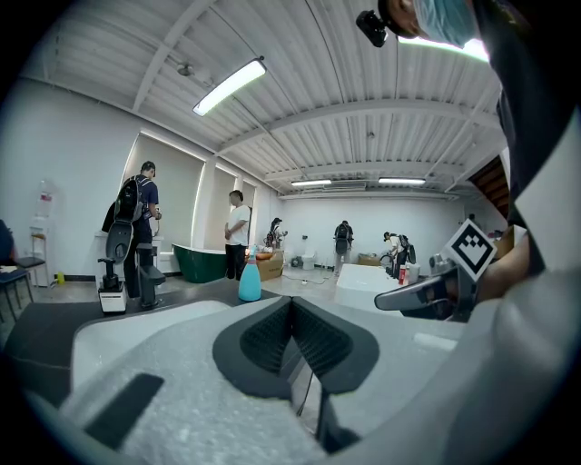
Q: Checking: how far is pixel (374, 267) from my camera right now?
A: 2.29 m
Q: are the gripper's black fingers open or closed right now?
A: closed, or nearly so
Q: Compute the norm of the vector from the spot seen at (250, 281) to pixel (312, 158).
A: 3.43 m
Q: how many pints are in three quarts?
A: there are six pints in three quarts.
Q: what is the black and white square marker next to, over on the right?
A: a person's arm
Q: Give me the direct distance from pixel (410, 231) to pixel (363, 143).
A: 3.26 m
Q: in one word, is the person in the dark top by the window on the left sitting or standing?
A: standing
